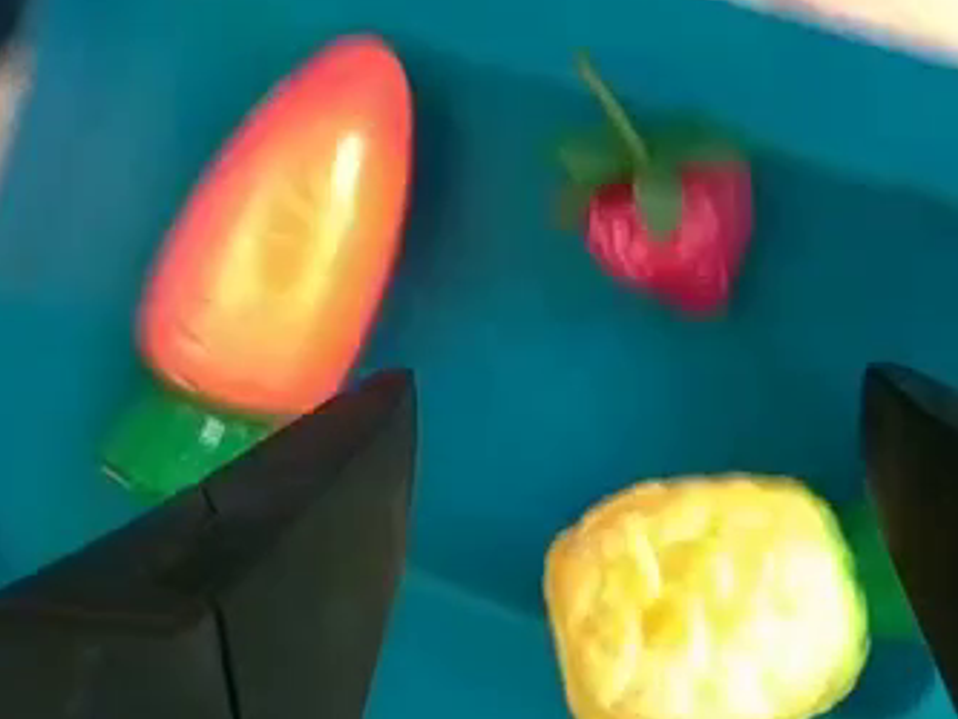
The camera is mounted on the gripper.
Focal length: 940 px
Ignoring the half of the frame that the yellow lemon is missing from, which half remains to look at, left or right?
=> right
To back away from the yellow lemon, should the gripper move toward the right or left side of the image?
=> left
